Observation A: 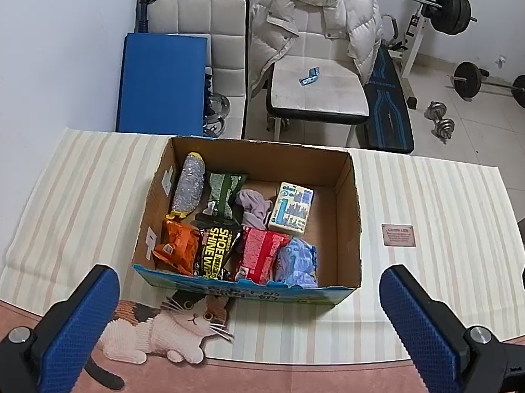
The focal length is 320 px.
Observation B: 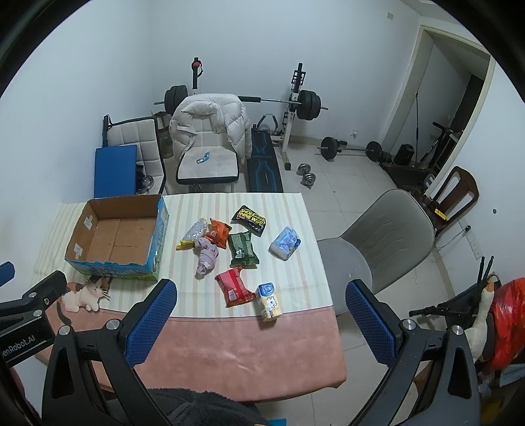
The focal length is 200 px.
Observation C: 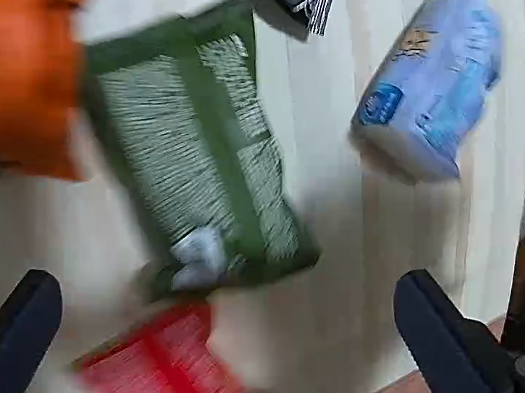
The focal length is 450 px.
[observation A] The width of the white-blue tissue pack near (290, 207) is 63 mm.
